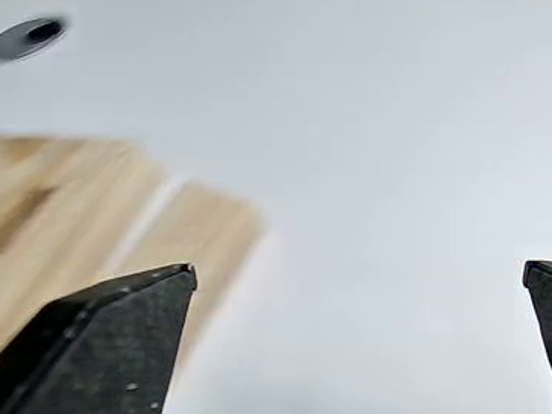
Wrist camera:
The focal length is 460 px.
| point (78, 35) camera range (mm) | 384 |
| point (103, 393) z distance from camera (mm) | 71 |
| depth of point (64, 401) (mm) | 63 |
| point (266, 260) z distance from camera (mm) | 197 |
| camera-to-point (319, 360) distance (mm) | 158 |
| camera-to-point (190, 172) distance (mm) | 248 |
